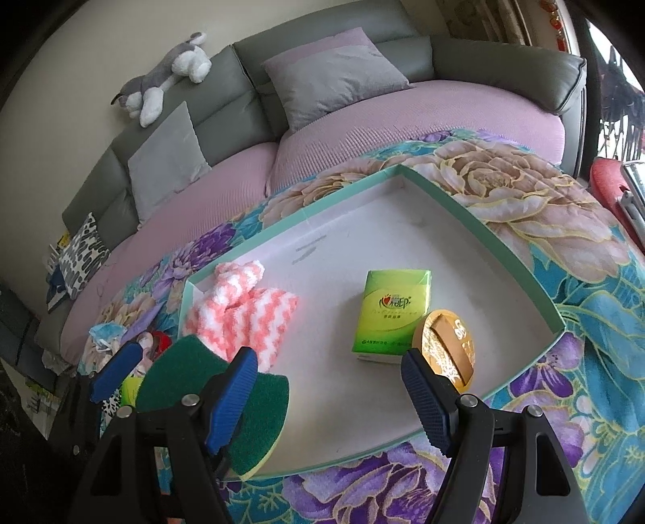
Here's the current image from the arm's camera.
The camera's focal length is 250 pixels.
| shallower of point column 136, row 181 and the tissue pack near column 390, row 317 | The tissue pack near column 390, row 317. |
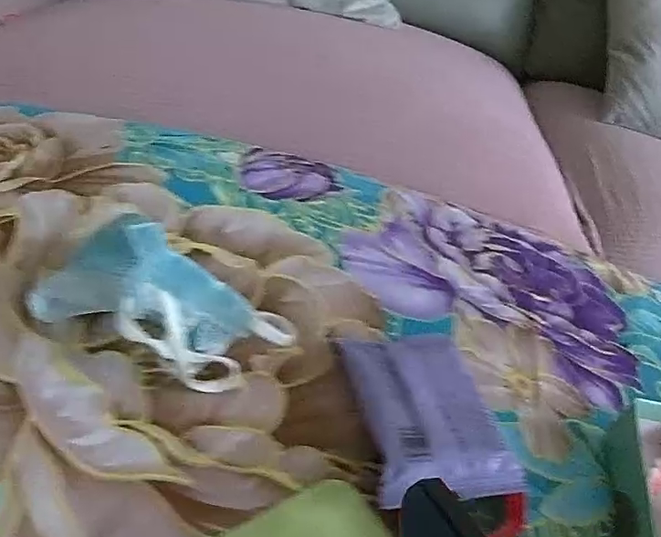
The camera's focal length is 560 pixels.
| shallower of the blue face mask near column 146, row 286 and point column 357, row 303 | The blue face mask near column 146, row 286. |
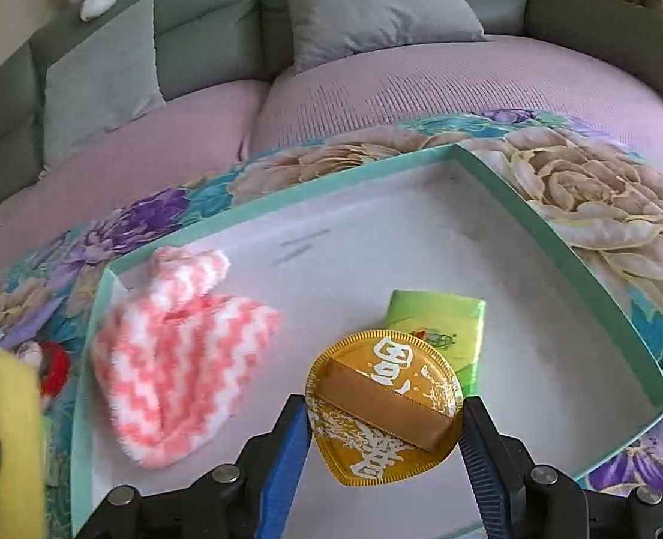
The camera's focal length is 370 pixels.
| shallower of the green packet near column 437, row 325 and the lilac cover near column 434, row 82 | The green packet. |
